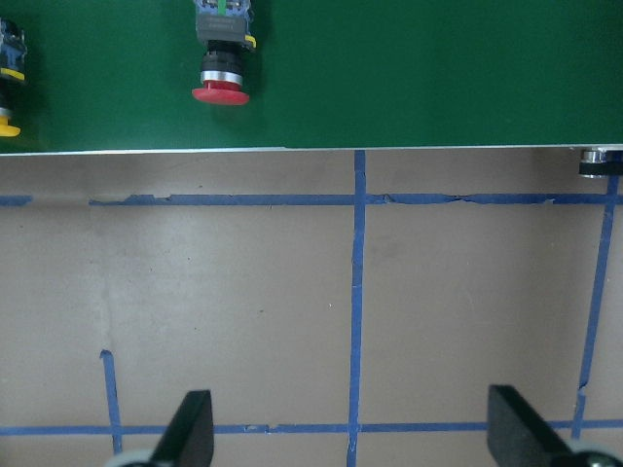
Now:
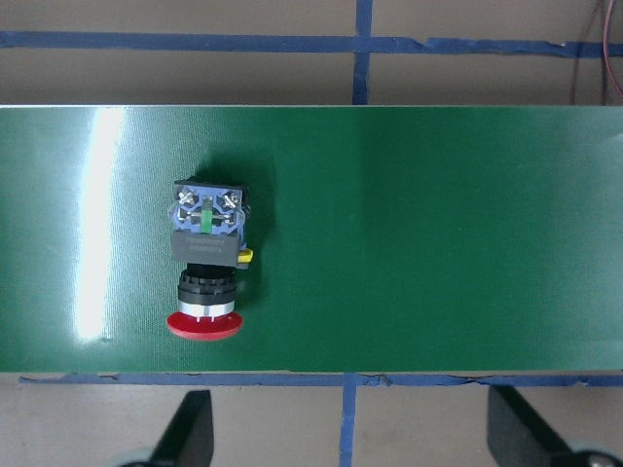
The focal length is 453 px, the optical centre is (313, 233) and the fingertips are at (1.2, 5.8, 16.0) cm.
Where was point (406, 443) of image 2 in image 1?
[407, 256]
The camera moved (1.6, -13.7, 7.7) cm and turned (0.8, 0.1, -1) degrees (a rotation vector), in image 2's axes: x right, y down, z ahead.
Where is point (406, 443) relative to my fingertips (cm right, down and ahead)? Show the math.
In image 1: (407, 256)
Lens distortion: small
With the camera's turn undone = (407, 256) rotated by (-0.8, -0.1, 1) degrees = (406, 264)
Parallax in y = 264 - 443 = -179 px
Pixels from centre = 264 - 233 = 31 px
Depth = (focal length · move down - pixels from centre · move ahead) / parallax = (453 · (-13.7) - 31 · 7.7) / (-179) = (-6206.1 - 238.7) / (-179) = -6444.8 / (-179) = 36.0 cm
Right of the camera = (x - centre x) · depth / focal length = (406 - 313) · 36.0 / 453 = 7.4 cm
Down from the camera = (y - centre y) · depth / focal length = (443 - 233) · 36.0 / 453 = 16.7 cm
Offset = (right, down, depth) - fingertips = (7.4, 16.7, 36.0) - (1.2, 5.8, 16.0) = (6.2, 10.9, 20.0) cm
Between the fingers? no
